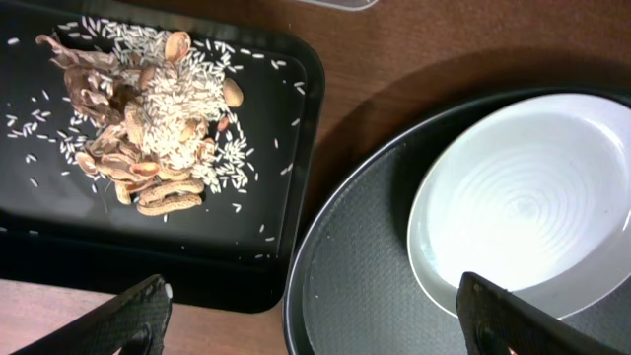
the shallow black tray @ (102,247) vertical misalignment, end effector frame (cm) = down 8.8
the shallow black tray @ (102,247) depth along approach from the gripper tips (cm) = 13.1
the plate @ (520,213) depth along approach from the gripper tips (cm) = 14.3
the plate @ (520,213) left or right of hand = right
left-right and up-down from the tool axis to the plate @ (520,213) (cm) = right 16.2, then down 6.3
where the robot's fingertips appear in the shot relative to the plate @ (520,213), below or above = below
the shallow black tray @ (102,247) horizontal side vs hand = left
